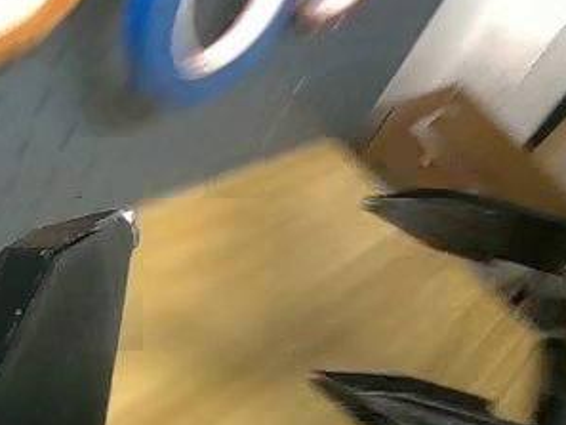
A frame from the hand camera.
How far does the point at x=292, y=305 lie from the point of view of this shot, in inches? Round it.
17 inches
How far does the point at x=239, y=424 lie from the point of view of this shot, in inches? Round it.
14 inches
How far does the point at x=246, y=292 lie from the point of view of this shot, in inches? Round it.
16 inches
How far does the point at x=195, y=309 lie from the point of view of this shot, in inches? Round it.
15 inches
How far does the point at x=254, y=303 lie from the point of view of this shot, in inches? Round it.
16 inches
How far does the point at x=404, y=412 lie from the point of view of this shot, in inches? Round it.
8 inches
